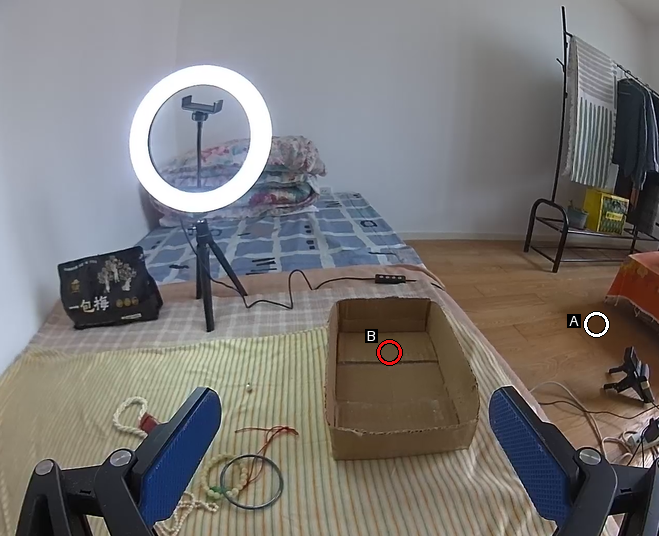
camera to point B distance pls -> Approximately 47.3 centimetres.
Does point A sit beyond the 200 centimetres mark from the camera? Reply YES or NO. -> NO
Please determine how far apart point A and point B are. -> Roughly 120.5 centimetres.
